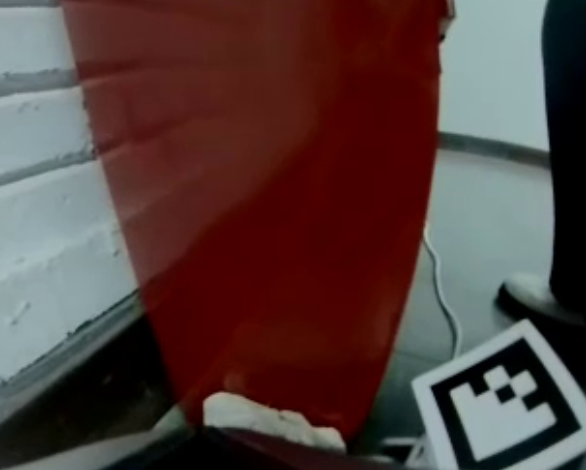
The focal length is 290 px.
**What's the camera's distance to point (18, 151)?
[a] 18 mm
[b] 144 mm
[c] 72 mm
[d] 36 mm**
b

**How much farther off is point (436, 248) than point (101, 323)?
[a] 296 mm
[b] 584 mm
[c] 416 mm
[d] 210 mm**
c

**How far from the camera would you say point (0, 39) is?
[a] 206 mm
[b] 119 mm**
b

**How far does the camera sit from point (51, 291)?
[a] 112 mm
[b] 75 mm
[c] 50 mm
[d] 168 mm**
d

